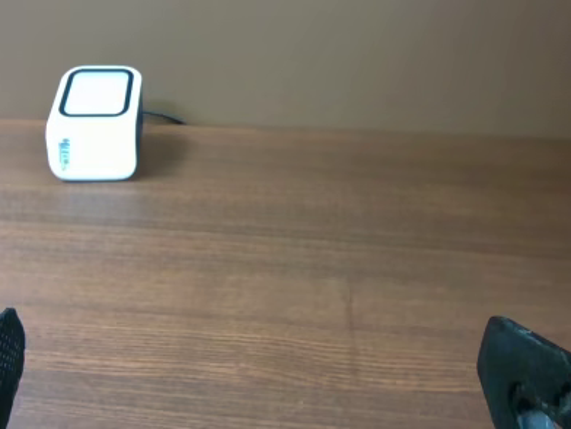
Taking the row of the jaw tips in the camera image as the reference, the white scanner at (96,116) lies above it.
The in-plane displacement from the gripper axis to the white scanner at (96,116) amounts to 16.2 centimetres to the left and 8.5 centimetres down.
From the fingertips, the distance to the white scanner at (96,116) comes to 43.0 centimetres.
